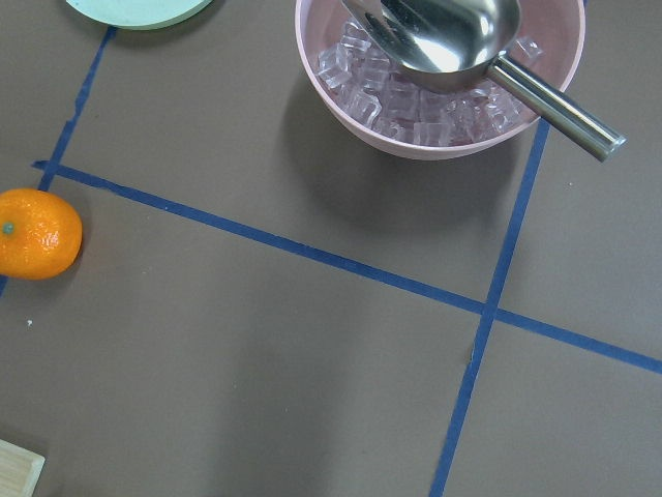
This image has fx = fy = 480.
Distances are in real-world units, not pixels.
the spot at pixel (174, 439) to the spot at pixel (390, 161) straight line: 29.2 cm
range the spot at pixel (124, 331) to the spot at pixel (401, 259): 24.0 cm
camera range to the spot at pixel (400, 283): 39.7 cm
distance from camera to the spot at pixel (174, 439): 38.6 cm
viewer distance to the spot at pixel (401, 259): 40.0 cm
viewer distance to the spot at pixel (415, 476): 37.4 cm
